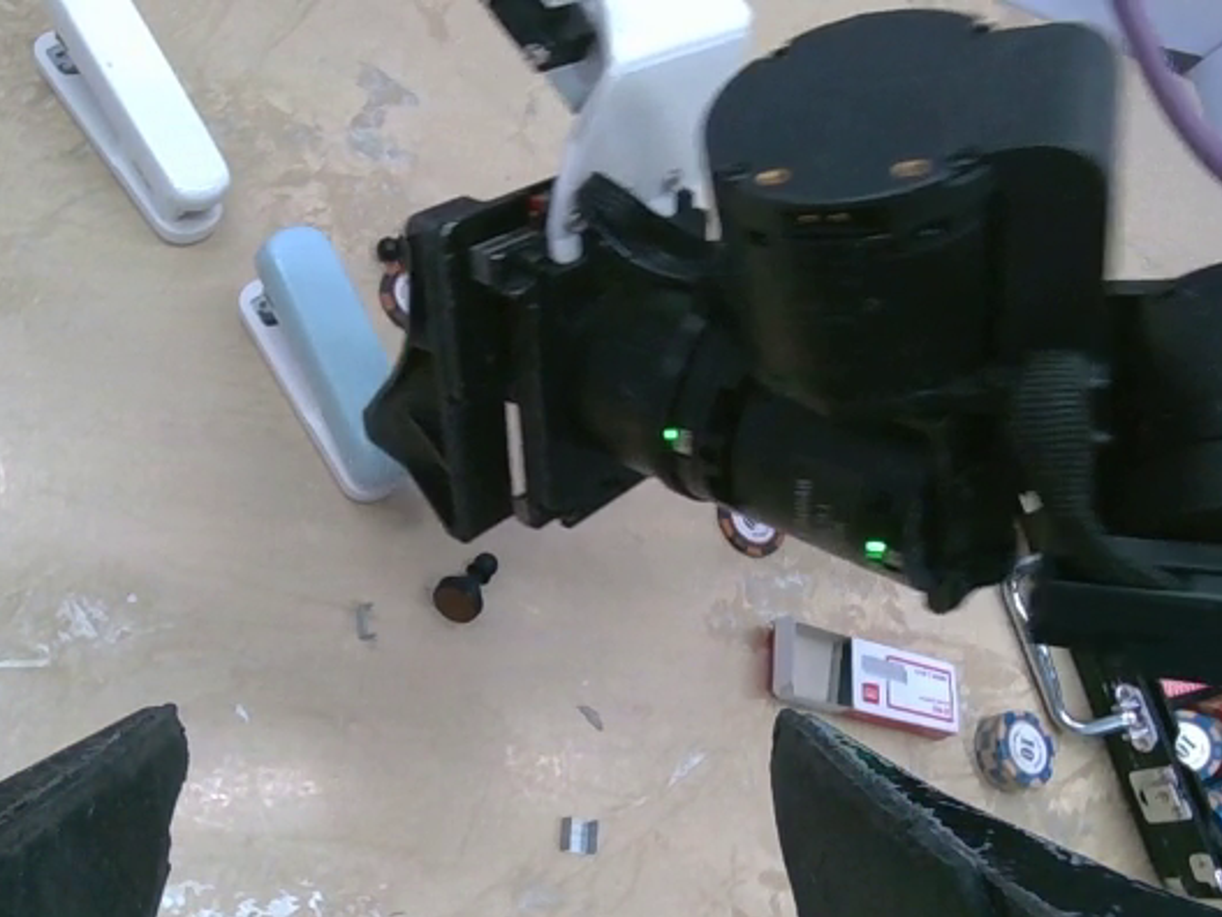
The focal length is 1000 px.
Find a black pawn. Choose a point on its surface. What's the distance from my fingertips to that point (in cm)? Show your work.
Where the fingertips would meet: at (477, 728), depth ≈ 14.8 cm
Black pawn: at (457, 591), depth ≈ 40.4 cm
Ahead = object depth − fingertip depth = 40.4 − 14.8 = 25.6 cm
Right of the fingertips ≈ -2.2 cm
Down from the fingertips ≈ -1.3 cm
Distance = √(ahead² + right² + down²) = √(25.6² + (-2.2)² + (-1.3)²) = 25.7 cm
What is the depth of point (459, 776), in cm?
39.8
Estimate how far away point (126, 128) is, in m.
0.38
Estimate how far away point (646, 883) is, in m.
0.42
